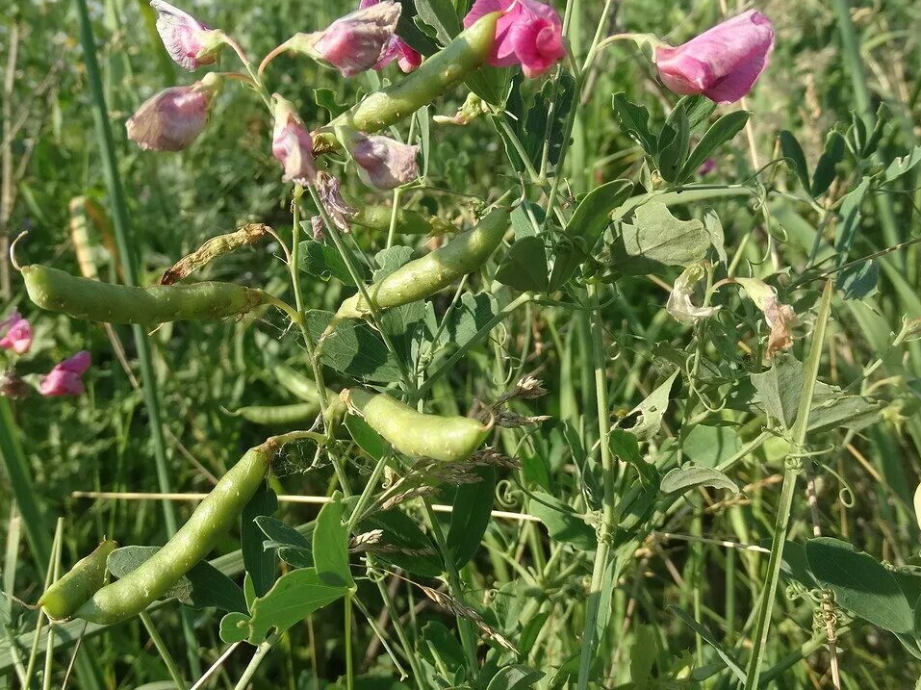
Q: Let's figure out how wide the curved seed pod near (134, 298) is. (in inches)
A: approximately 0.2 in
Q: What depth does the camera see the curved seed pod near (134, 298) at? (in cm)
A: approximately 16.2 cm
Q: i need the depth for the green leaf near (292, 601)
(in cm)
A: approximately 15.6 cm
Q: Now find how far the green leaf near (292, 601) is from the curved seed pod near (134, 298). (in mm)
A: approximately 41 mm
